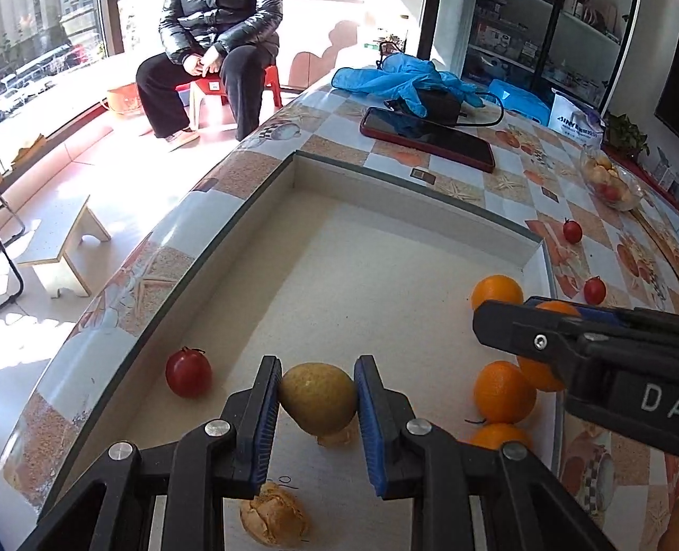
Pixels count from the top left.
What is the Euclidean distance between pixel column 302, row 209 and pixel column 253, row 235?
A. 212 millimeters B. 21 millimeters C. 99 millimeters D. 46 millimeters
D. 46 millimeters
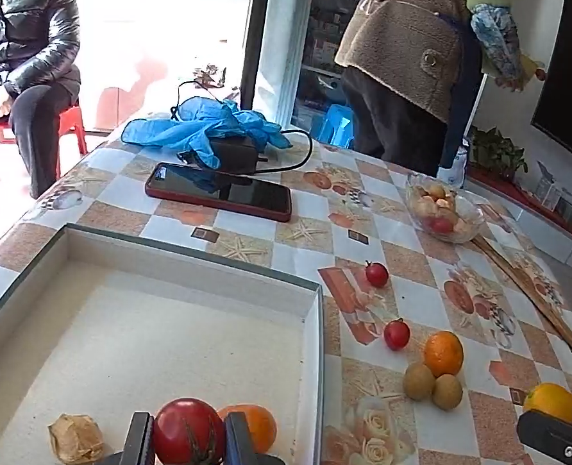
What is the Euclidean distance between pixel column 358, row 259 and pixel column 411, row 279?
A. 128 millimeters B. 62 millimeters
B. 62 millimeters
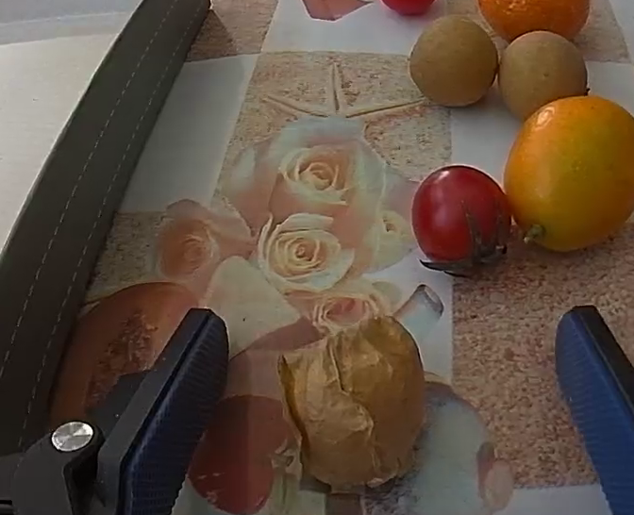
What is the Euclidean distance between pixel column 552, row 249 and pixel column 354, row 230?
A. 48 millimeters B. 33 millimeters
A. 48 millimeters
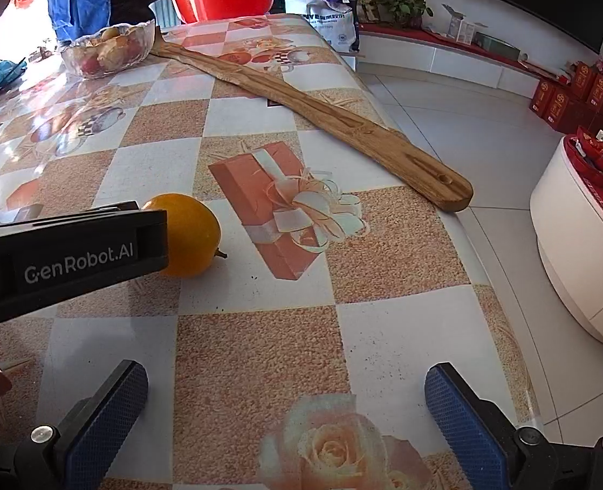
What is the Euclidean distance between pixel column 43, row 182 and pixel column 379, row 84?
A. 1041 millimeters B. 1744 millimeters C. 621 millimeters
B. 1744 millimeters
